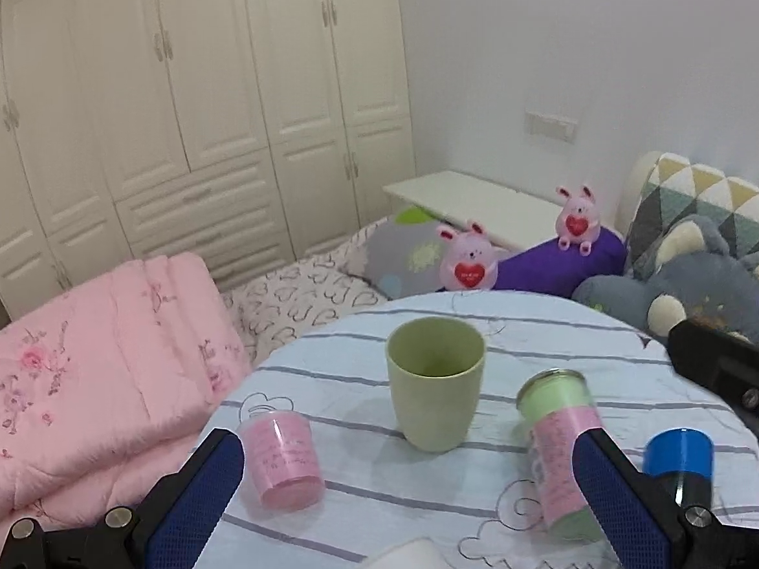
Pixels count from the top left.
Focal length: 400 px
From the camera's view, which side of the blue-capped dark bottle @ (679, 461) should I push, left or right, to slide it away from the small pink cup @ (281, 461)? Left
From the camera's view, which of the two is not the rightmost: the small pink cup @ (281, 461) or the green cup @ (435, 384)? The small pink cup
If something struck the blue-capped dark bottle @ (679, 461) on its left as seen in the photo, would the blue-capped dark bottle @ (679, 461) move toward the middle or the edge of the frame? The edge
